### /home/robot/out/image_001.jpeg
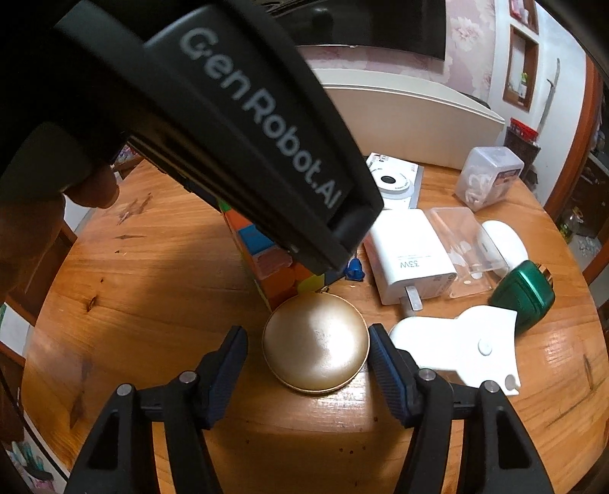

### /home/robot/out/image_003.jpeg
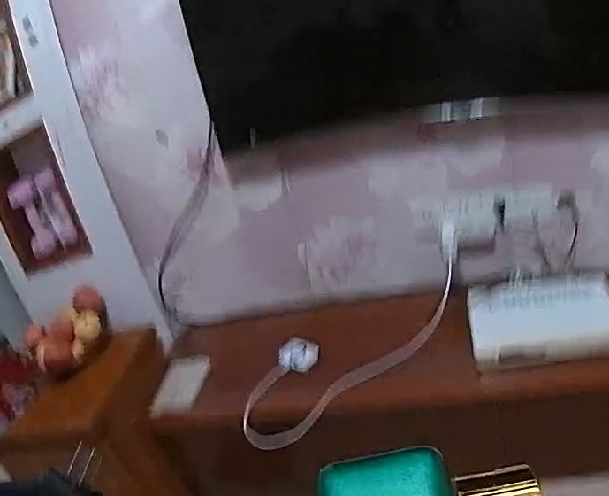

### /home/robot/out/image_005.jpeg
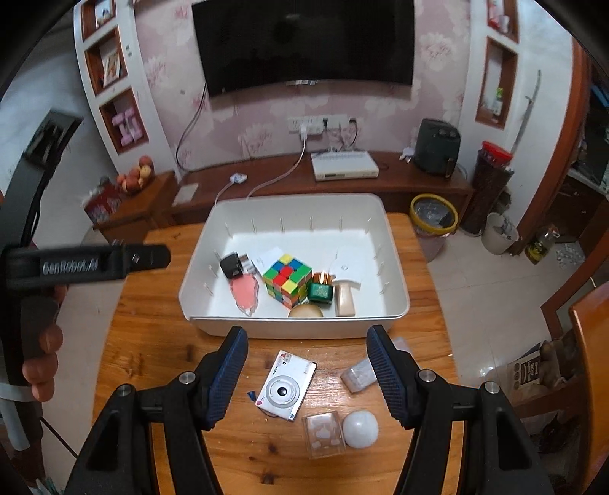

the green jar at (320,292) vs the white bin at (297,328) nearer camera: white bin
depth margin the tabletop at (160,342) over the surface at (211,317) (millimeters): 61
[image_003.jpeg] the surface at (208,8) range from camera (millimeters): 1088
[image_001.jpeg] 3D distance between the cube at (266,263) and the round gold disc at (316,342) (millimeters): 44
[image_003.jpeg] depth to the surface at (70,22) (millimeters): 1204
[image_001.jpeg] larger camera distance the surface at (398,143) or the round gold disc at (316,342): surface at (398,143)
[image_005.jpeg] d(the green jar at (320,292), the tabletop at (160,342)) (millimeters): 288
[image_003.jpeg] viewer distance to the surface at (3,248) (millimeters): 1407
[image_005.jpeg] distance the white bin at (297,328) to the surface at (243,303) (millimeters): 112
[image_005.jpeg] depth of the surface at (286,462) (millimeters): 226
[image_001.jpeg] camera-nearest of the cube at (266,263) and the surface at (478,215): cube at (266,263)
